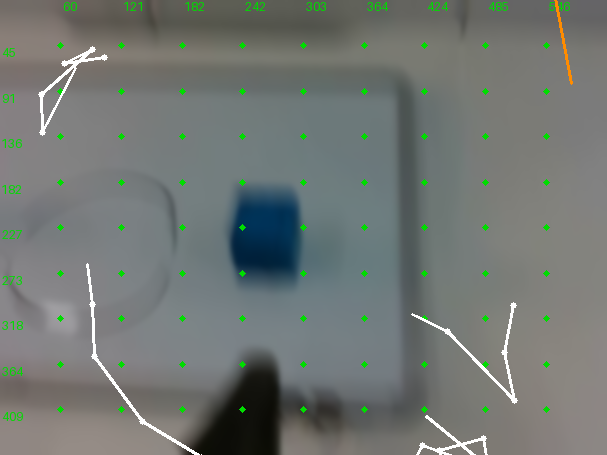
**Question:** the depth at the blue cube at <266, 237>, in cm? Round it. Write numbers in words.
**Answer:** Forty-three centimetres

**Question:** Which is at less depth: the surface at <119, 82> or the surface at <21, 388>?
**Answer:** The surface at <21, 388>

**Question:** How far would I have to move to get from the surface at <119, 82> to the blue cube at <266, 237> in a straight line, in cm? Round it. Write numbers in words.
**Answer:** Thirty-four centimetres

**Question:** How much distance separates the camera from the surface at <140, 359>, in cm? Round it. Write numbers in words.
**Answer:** Forty-three centimetres

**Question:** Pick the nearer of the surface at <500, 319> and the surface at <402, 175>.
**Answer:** The surface at <500, 319>

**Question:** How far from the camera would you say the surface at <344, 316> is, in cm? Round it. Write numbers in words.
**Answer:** Forty-four centimetres

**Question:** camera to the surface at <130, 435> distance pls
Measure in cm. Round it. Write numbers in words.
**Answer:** Forty centimetres

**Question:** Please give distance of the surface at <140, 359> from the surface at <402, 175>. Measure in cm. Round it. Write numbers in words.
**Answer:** Twenty-eight centimetres

